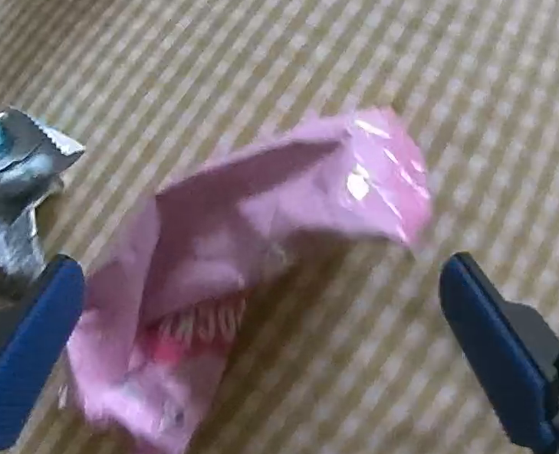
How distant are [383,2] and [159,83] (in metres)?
0.097

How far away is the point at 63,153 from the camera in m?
0.155

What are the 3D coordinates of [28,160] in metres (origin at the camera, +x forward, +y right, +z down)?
(0.154, -0.091, -0.021)

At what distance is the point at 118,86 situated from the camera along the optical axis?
183 millimetres

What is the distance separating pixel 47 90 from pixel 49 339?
5.54 inches

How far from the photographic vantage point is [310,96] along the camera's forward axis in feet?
0.548

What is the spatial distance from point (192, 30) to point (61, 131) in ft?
0.234

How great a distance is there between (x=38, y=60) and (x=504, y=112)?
0.206 m

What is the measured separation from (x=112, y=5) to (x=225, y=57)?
69mm

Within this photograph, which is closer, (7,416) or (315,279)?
(7,416)

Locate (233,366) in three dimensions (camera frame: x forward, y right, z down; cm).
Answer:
(15.5, -1.5, 4.8)

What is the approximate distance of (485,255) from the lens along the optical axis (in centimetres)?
14.6

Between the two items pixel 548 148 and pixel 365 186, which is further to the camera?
pixel 548 148

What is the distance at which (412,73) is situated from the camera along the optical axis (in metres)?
0.162

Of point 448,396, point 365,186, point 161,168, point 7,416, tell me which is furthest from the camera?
point 161,168

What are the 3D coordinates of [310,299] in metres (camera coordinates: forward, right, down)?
(0.154, 0.010, 0.024)

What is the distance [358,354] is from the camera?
0.486 feet

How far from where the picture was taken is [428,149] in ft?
0.512

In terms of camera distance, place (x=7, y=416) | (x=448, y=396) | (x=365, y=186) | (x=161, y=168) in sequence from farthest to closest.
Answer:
1. (x=161, y=168)
2. (x=448, y=396)
3. (x=365, y=186)
4. (x=7, y=416)

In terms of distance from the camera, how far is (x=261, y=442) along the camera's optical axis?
14.8cm

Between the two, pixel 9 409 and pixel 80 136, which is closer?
pixel 9 409

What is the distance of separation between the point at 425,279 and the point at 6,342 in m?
0.121

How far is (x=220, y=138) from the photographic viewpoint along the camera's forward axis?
0.170m
